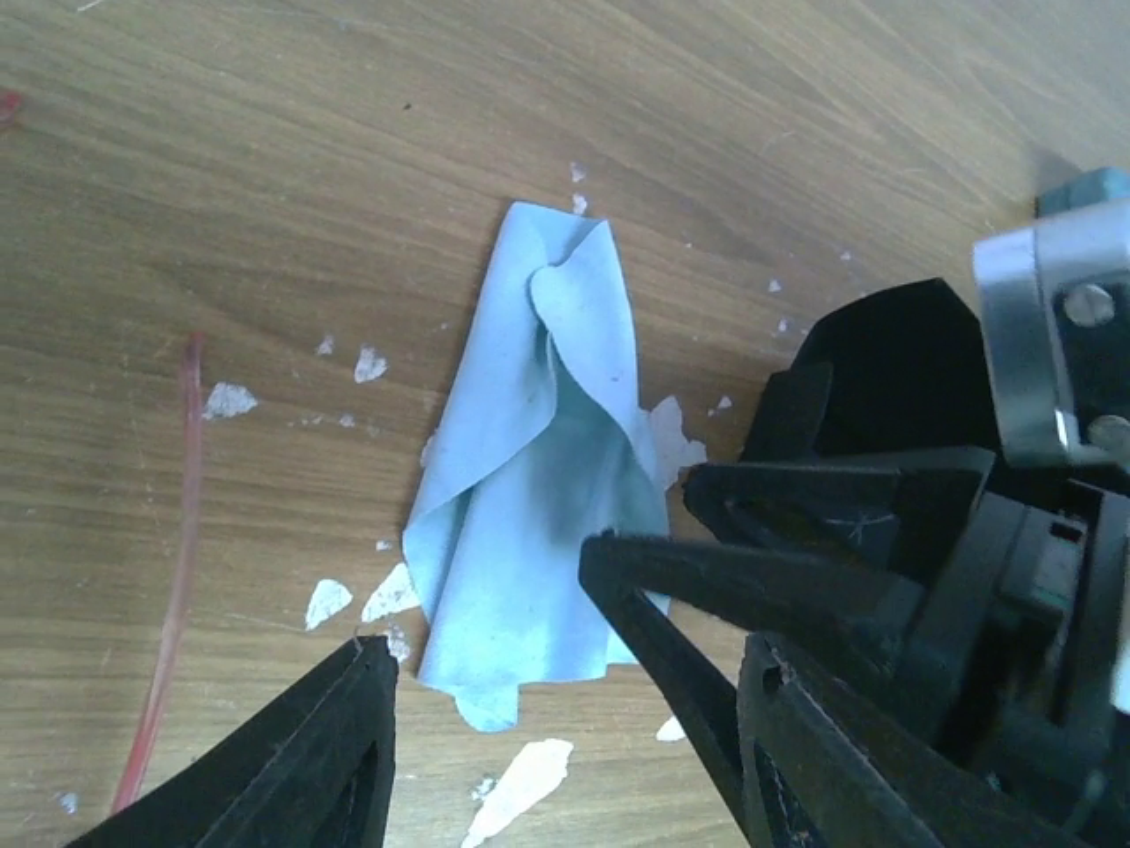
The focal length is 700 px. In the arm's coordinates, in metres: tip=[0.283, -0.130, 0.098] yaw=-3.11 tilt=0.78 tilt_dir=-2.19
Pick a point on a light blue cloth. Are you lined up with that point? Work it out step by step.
Light blue cloth: pixel (542, 451)
Spot straight below the gripper: (382, 619)
Offset right in the picture ≈ 0.041 m
Offset up in the picture ≈ 0.043 m
Picture right, in the arm's axes = (cos(yaw), sin(yaw)) = (cos(-3.11), sin(-3.11)) = (-1.000, -0.032)
Picture up, in the arm's axes = (-sin(yaw), cos(yaw)) = (0.032, -1.000)
Move = offset right × picture right + offset up × picture up = 0.041 × (-1.000, -0.032) + 0.043 × (0.032, -1.000) = (-0.040, -0.044) m
Target = tip + move = (0.283, -0.130) + (-0.040, -0.044) = (0.243, -0.174) m
Distance to move = √((-0.040)² + (-0.044)²) = 0.059 m
Lined up (within 0.02 m)? 0.059 ≥ 0.02, so no
